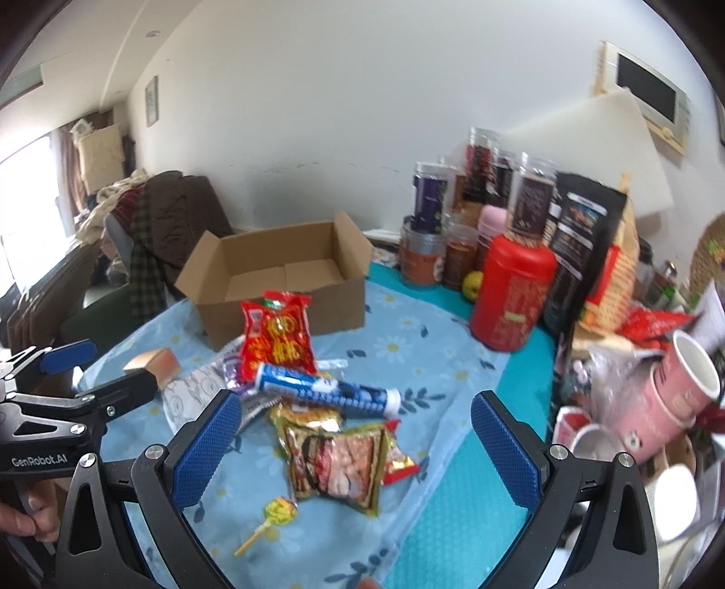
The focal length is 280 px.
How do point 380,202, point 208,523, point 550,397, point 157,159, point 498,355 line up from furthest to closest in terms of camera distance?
point 157,159, point 380,202, point 498,355, point 550,397, point 208,523

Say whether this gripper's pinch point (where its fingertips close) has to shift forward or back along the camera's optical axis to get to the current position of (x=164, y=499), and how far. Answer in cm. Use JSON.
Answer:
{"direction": "back", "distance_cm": 8.6}

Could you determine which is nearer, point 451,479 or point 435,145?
point 451,479

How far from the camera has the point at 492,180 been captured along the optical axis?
1.340 feet

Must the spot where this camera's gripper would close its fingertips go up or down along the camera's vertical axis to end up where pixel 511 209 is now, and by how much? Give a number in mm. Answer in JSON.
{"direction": "up", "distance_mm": 163}

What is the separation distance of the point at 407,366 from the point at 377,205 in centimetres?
49.7

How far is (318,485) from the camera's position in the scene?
0.650 feet

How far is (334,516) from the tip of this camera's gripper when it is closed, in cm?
16.1

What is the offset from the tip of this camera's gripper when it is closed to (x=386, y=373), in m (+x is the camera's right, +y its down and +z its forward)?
(0.035, 0.041, 0.208)

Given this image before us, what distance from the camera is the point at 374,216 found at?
2.375ft

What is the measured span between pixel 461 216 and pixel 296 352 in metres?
0.402

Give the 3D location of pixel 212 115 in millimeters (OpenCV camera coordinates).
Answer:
(-649, -869, 895)

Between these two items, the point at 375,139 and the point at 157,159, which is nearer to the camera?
the point at 375,139

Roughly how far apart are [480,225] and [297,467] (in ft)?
1.542

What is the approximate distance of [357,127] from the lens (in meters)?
0.611

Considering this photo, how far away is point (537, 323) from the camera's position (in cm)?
41.3

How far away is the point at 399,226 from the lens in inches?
27.34

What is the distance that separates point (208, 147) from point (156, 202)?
0.515 metres

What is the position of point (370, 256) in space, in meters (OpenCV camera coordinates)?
(0.017, -0.070, 0.362)

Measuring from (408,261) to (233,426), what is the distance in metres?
0.433

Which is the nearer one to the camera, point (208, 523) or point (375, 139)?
point (208, 523)

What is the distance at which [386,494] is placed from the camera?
21.2 centimetres

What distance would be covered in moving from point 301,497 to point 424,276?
396 millimetres

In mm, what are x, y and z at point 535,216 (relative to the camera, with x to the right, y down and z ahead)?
(215, -113, 274)

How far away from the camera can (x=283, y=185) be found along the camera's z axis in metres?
0.861

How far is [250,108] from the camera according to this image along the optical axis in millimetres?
765

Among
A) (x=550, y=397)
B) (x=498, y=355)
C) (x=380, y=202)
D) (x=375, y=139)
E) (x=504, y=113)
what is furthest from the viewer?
(x=380, y=202)
